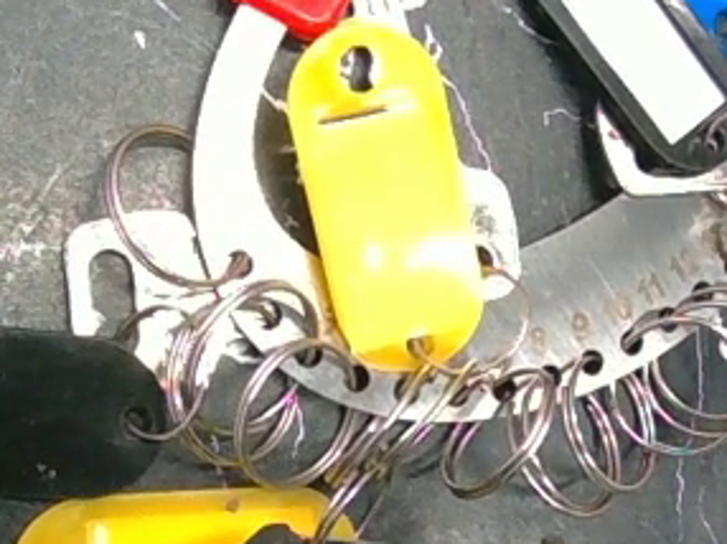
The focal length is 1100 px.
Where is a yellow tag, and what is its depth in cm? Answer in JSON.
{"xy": [369, 90], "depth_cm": 15.3}
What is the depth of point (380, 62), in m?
0.152
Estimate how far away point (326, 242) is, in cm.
15.4
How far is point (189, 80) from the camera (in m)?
0.154
